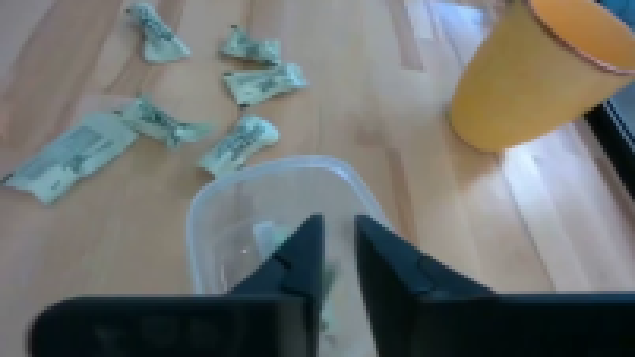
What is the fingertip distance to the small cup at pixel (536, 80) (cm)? Looks like 17.3 cm.
